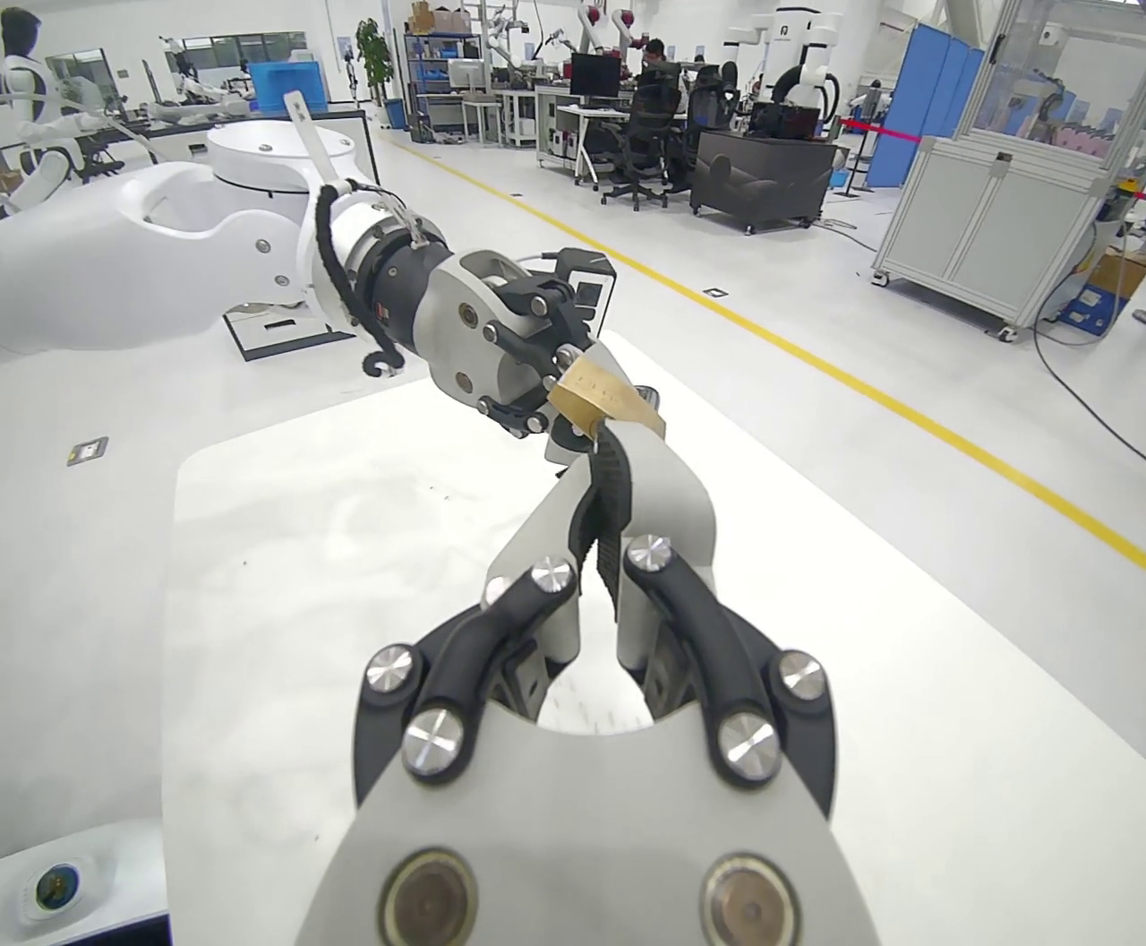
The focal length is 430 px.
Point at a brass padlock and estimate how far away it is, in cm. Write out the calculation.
Pixel: (606, 394)
Edges: (588, 437), (631, 384)
Span in the image = √((631 − 588)² + (437 − 384)²) = 68 px
Real span ≈ 3.0 cm
Depth = focal length × real span / span in the image = 430 × 3.0 / 68 = 19.0 cm
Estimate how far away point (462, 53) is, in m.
5.024
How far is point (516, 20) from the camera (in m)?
4.939
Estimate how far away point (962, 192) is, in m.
2.085
